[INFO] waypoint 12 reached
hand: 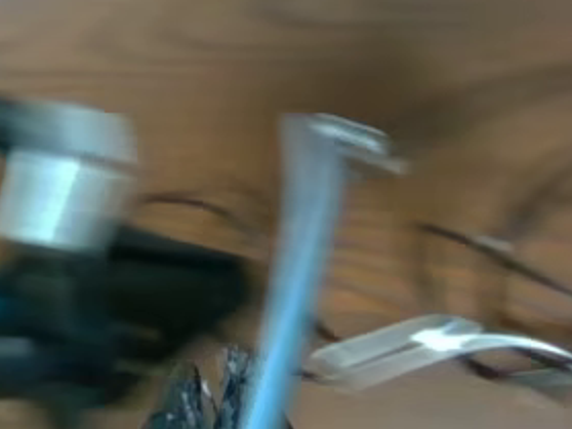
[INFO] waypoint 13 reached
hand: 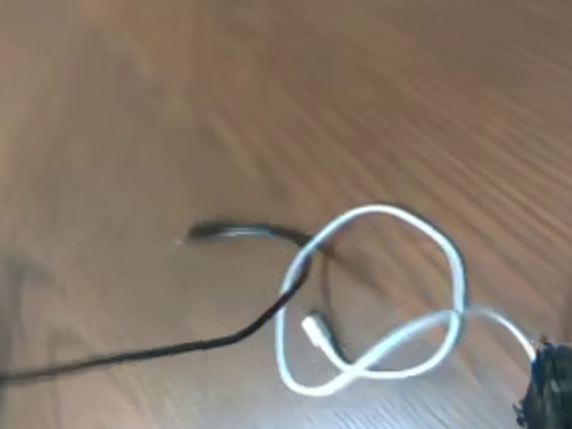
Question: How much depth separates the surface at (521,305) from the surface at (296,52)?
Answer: by 123 mm

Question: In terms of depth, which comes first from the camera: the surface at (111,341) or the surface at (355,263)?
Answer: That's the surface at (355,263).

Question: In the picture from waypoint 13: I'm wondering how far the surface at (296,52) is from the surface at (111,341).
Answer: Around 260 mm, point to point.

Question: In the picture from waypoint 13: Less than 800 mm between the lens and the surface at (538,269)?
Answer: yes

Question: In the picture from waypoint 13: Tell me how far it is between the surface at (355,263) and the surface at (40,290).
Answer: About 305 mm apart.

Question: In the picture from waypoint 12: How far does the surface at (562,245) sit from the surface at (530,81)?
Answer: ~108 mm

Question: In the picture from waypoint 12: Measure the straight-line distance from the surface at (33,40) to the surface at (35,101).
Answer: Looks like 99 mm.

